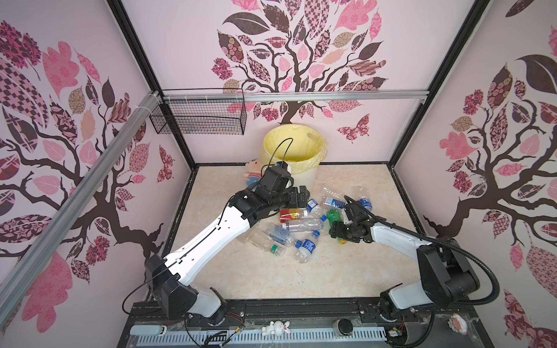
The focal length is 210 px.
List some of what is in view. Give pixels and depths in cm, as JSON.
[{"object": "black wire mesh basket", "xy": [216, 113], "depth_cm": 123.4}]
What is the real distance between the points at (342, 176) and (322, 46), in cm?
63.8
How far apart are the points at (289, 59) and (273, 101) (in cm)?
19.9
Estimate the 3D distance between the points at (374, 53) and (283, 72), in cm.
37.0
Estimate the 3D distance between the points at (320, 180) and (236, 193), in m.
0.710
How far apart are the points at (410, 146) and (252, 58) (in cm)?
91.1
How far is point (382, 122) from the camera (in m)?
1.105
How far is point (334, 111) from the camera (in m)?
1.045
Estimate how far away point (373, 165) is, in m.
1.247
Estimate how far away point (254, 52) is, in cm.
82.1
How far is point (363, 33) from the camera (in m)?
0.780
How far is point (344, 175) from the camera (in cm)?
119.5
